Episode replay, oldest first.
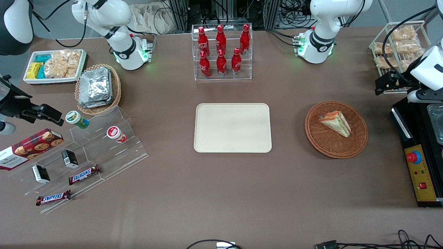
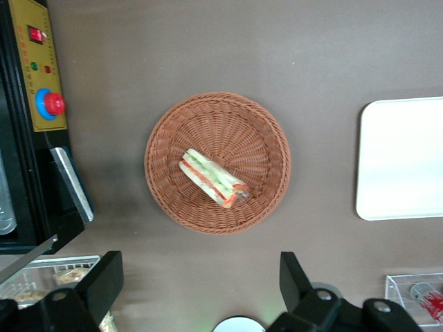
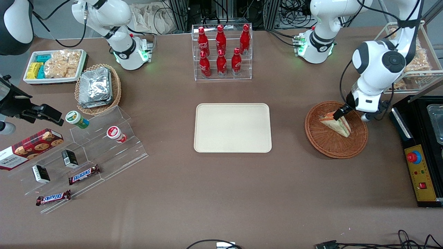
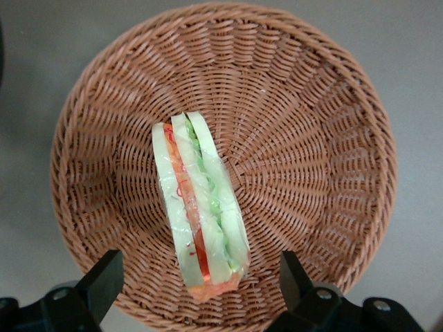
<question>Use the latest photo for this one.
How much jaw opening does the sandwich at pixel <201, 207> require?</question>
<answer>5.1 cm</answer>
